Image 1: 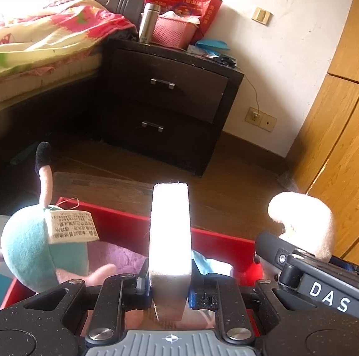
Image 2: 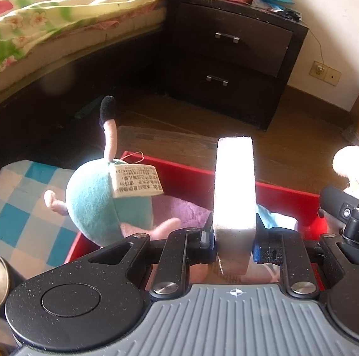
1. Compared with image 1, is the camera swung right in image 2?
no
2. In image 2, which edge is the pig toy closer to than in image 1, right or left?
right
